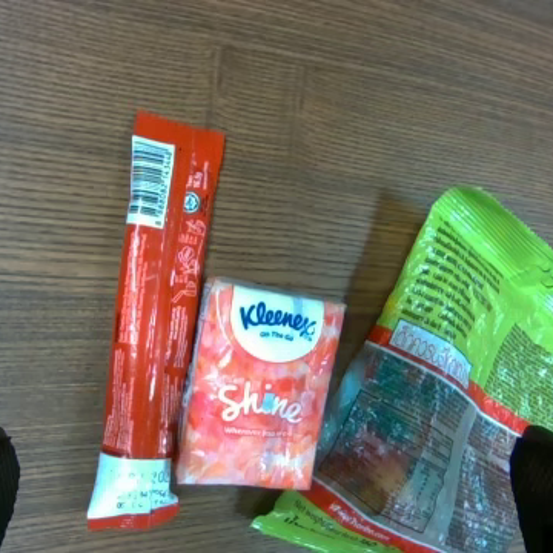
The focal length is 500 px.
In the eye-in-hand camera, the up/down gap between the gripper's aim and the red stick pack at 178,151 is 32 mm up.
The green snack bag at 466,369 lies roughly 155 mm from the fingertips.
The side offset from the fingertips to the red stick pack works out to 33 mm left.
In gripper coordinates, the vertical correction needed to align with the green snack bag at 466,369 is 62 mm down.
